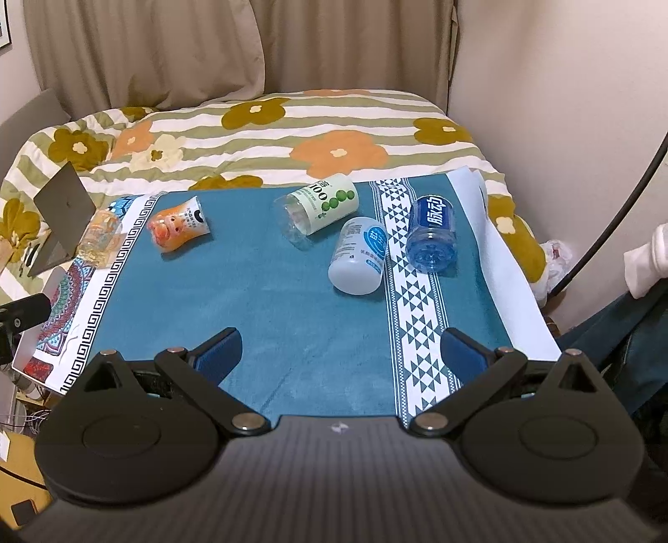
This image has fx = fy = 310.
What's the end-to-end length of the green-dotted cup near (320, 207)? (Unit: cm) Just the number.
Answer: 11.5
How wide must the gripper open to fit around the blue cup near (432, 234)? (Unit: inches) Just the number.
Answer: 2.3
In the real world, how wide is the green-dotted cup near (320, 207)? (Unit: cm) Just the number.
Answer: 5.8
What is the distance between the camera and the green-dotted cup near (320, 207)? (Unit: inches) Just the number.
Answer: 15.5
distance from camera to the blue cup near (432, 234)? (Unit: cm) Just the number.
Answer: 34.8
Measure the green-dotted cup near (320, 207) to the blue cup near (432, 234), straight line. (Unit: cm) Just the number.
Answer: 14.5
